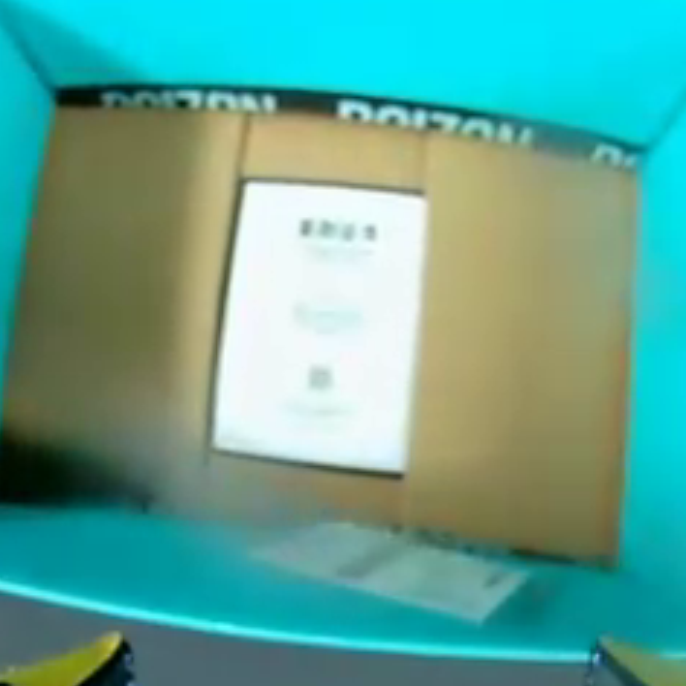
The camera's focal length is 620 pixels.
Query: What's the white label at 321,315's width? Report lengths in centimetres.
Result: Close to 10.9 centimetres.
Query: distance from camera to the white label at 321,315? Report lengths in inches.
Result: It's 13.5 inches away.
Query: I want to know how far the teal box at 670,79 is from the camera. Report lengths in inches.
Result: Around 10.1 inches.
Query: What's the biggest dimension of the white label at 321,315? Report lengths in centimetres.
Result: Roughly 16.1 centimetres at its longest.
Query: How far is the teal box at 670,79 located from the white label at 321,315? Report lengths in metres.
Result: Roughly 0.236 metres.
